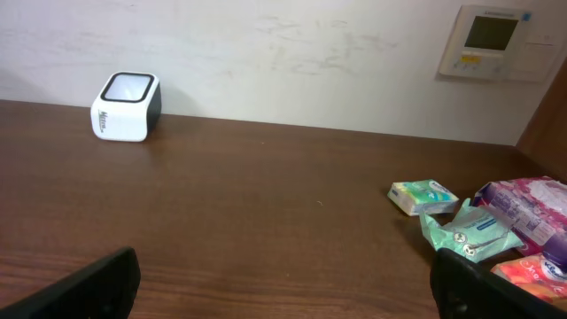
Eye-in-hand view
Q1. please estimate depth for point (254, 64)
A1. Roughly 0.58 metres.

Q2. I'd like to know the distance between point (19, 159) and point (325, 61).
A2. Around 0.54 metres, point to point.

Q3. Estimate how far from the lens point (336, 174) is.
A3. Point (336, 174) sits about 0.47 metres away.

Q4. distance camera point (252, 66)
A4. Around 0.58 metres.

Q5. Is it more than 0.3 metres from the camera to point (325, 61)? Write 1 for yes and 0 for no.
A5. 1

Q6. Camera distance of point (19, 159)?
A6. It's roughly 0.42 metres from the lens.

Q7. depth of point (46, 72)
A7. Looks like 0.58 metres.

